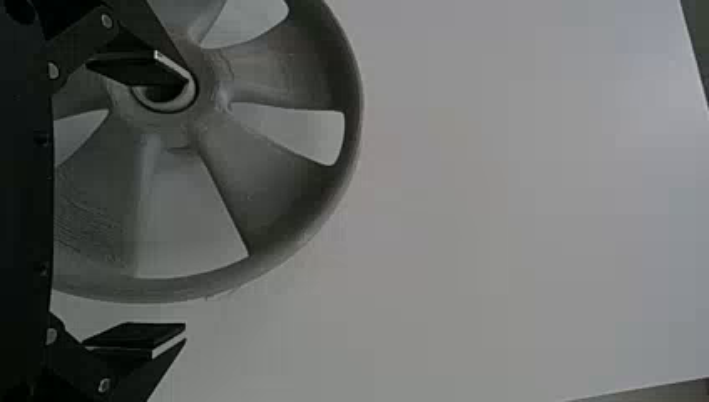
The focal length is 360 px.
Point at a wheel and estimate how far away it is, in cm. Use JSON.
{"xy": [288, 71], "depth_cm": 29.2}
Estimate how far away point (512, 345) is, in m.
0.354
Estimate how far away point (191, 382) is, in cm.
31.1
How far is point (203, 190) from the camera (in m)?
0.340
